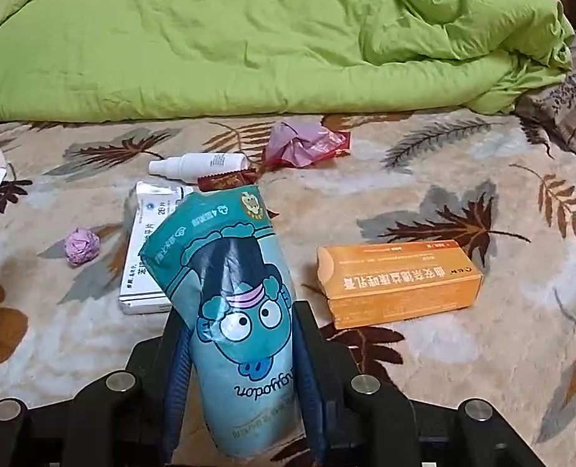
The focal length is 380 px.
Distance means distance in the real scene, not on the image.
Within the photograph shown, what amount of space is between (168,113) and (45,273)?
29.8 centimetres

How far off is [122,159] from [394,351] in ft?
1.145

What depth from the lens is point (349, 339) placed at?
21.9cm

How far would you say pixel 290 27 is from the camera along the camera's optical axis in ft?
1.749

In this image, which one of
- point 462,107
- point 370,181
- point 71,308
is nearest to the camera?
point 71,308

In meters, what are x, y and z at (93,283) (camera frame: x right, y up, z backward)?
(-0.138, -0.038, -0.247)

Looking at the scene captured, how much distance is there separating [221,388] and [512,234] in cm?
29.3

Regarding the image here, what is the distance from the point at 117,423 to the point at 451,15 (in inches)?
24.39

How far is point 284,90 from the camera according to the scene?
46.7 cm

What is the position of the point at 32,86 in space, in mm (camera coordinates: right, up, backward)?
(-389, 226, -459)

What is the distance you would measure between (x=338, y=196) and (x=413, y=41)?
1.079 ft

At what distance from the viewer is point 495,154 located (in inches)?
15.21

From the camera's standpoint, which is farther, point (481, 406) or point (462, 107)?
point (462, 107)

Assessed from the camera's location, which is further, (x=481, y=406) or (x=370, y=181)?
(x=370, y=181)

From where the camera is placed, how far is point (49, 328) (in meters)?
0.210

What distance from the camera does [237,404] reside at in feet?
0.325

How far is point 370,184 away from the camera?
35.5cm

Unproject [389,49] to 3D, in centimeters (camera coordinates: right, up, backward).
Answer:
(16.2, 27.5, -52.0)

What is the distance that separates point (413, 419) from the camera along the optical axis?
71 millimetres

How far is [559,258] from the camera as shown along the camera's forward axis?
263mm

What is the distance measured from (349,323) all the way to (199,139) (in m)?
0.301

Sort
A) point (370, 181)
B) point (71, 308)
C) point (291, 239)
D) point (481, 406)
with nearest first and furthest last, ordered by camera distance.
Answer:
point (481, 406) < point (71, 308) < point (291, 239) < point (370, 181)

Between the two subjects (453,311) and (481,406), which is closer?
(481,406)
